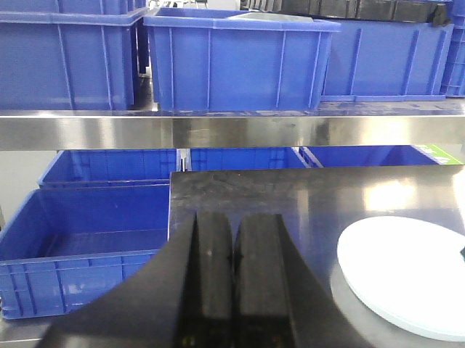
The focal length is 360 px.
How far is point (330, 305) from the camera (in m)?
0.074
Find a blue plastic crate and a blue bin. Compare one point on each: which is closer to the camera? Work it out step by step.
Blue plastic crate: at (216, 63), depth ≈ 63.9 cm
Blue bin: at (381, 61), depth ≈ 78.5 cm
Depths: 63.9 < 78.5
Answer: blue plastic crate
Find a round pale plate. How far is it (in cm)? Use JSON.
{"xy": [402, 264], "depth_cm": 43.9}
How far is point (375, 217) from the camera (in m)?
0.499
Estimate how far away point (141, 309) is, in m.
0.065
